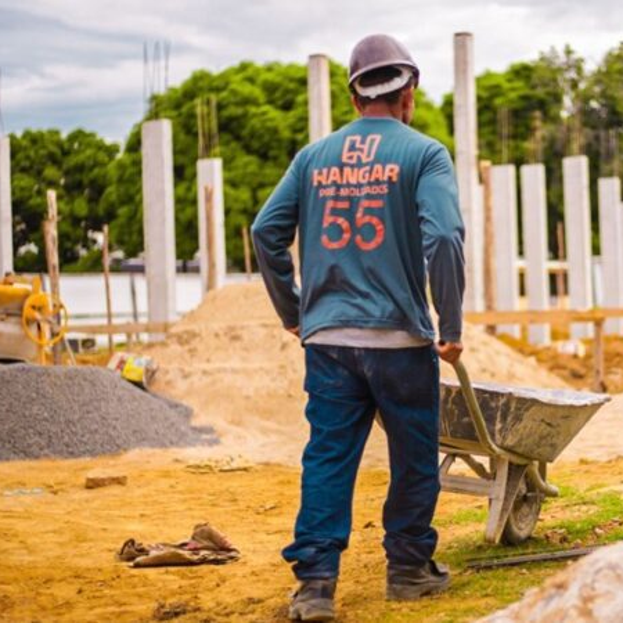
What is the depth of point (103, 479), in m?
10.172
